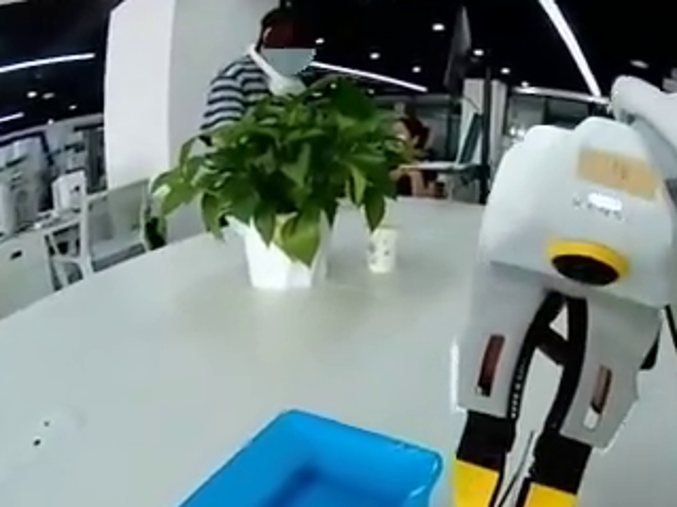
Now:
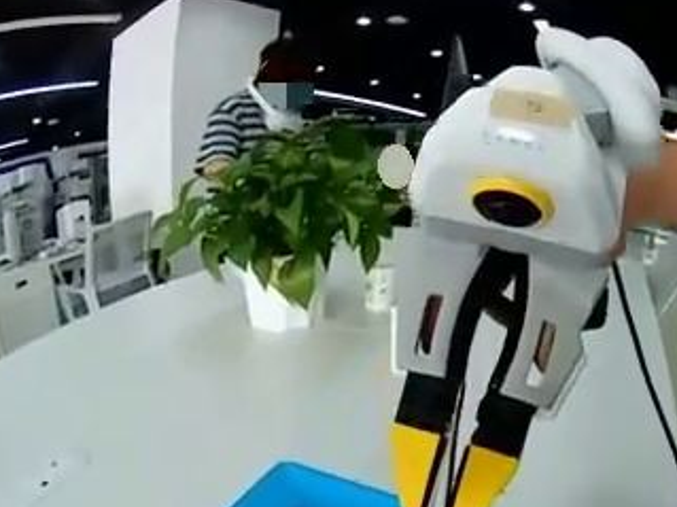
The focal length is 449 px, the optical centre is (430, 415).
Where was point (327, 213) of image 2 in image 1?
[333, 171]
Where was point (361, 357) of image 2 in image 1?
[364, 316]
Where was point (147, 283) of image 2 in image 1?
[143, 249]
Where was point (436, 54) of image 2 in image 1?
[438, 28]
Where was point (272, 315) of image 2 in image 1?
[274, 273]
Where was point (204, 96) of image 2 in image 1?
[202, 67]
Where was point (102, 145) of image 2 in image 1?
[98, 117]
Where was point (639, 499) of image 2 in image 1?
[652, 460]
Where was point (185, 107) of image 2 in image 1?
[182, 78]
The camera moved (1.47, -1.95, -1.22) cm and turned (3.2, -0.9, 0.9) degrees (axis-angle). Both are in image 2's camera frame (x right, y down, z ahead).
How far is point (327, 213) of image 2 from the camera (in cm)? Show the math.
Match in image 1: (333, 171)
Lens distortion: too large to triangulate
Depth ≈ 57.2 cm
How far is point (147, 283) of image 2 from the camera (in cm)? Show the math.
Match in image 1: (143, 249)
Lens distortion: too large to triangulate
Depth ≈ 211.2 cm
